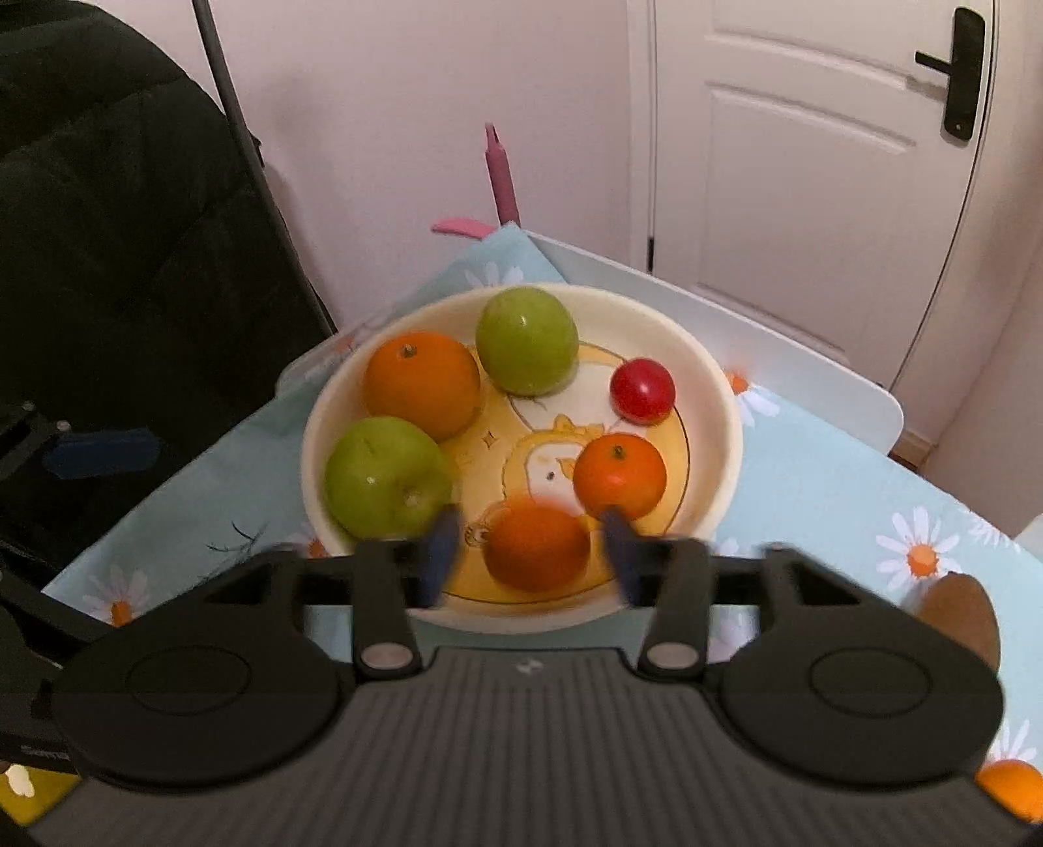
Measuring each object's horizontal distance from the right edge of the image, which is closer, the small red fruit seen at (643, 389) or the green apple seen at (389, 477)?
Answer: the small red fruit
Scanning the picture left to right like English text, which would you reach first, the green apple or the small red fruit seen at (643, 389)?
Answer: the green apple
